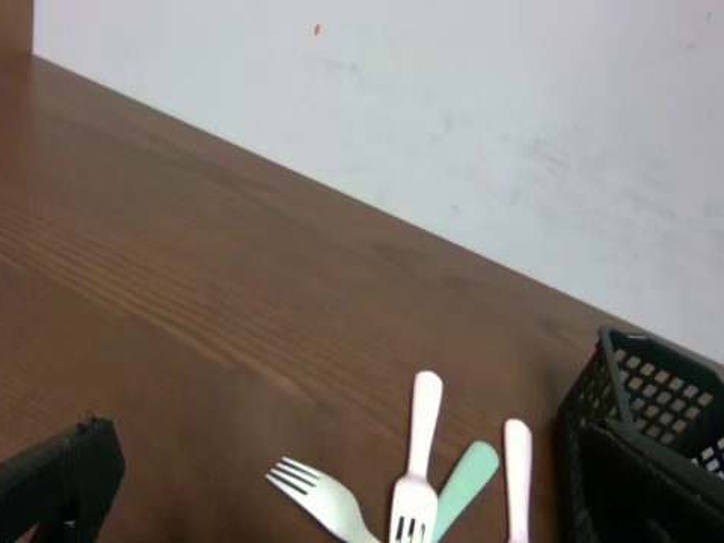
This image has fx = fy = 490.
**How much more depth does the spot at (450,36) have than the spot at (171,417)?
1) 13 cm
2) 23 cm**
2)

**How much more depth does the spot at (353,300) have than the spot at (187,450)?
1) 9 cm
2) 18 cm**
2)

**How much more depth does the spot at (602,127) have than the spot at (518,401)?
1) 9 cm
2) 18 cm
3) 5 cm
4) 3 cm**
1)

**How far back from the lens is the spot at (52,290)?
1) 32 cm
2) 15 cm
3) 10 cm
4) 22 cm**
1)

**How far are the spot at (353,300) and the spot at (518,401) from each other?
1) 17 cm
2) 25 cm**
1)

**What's the spatial distance between the spot at (171,417) and the spot at (450,36)?
1) 201 cm
2) 95 cm
3) 45 cm
4) 21 cm**
3)

**What's the spatial distance between the spot at (187,450) and the spot at (52,290)?
1) 26 cm
2) 15 cm**
2)

